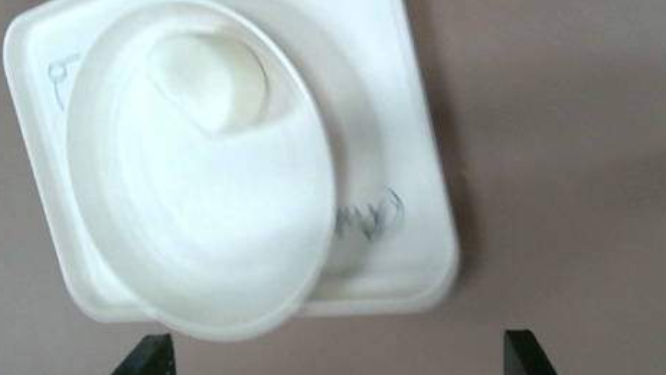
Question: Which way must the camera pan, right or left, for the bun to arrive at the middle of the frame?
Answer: Left.

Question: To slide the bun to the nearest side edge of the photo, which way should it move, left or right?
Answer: Left.

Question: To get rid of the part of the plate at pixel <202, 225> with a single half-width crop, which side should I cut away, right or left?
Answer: Left.

